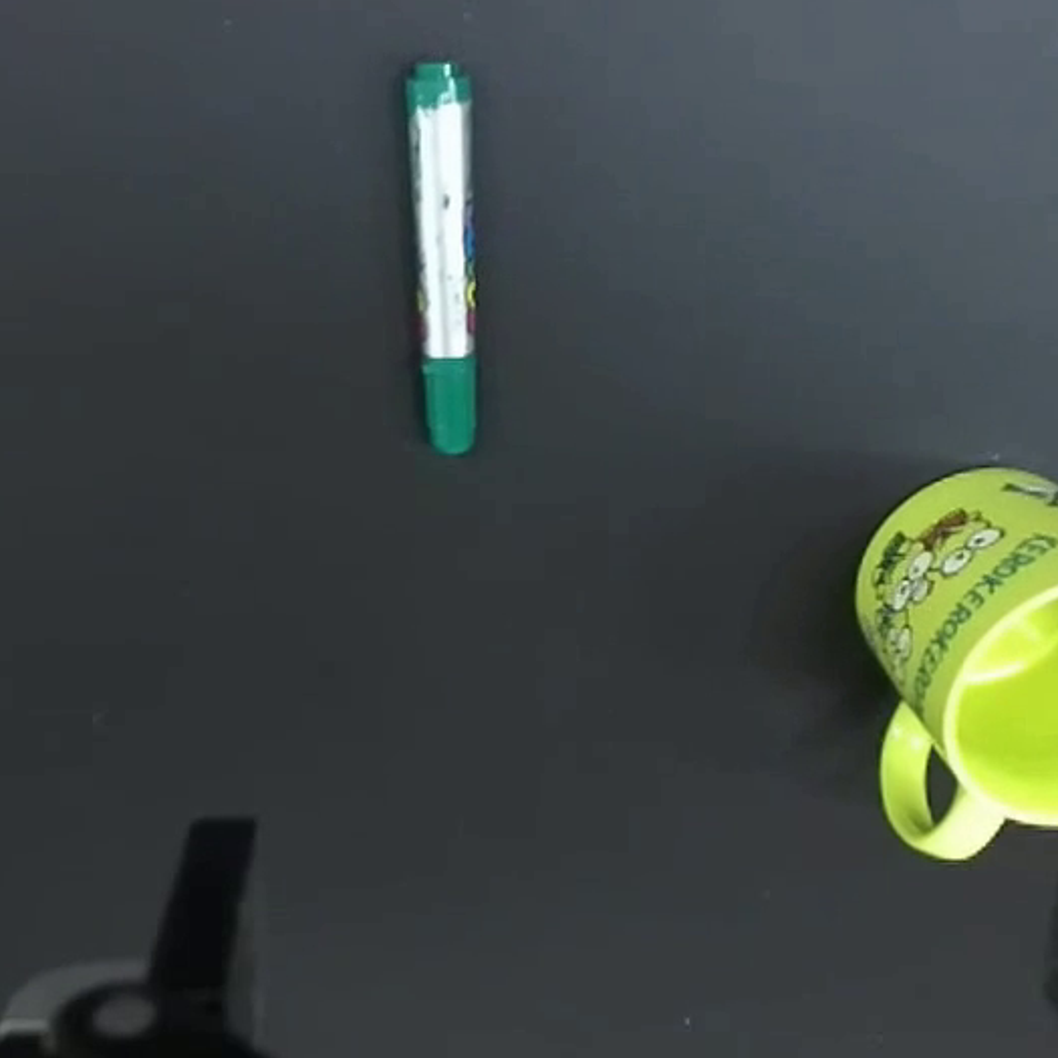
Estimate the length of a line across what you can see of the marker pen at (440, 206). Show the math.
Physical size: about 11.9 cm
Opposite edges: (436, 61), (449, 454)
Size in the image = sqrt((449 - 436)^2 + (454 - 61)^2) = 393 px
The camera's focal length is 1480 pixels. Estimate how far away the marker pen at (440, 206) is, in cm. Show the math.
Depth = focal length * physical size / size in the image = 1480 * 11.9 / 393 = 44.8 cm
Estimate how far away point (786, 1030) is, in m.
0.624
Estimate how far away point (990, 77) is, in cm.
45.0
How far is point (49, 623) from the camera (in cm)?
52.9
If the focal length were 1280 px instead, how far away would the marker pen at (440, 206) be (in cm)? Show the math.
Depth = focal length * physical size / size in the image = 1280 * 11.9 / 393 = 38.8 cm
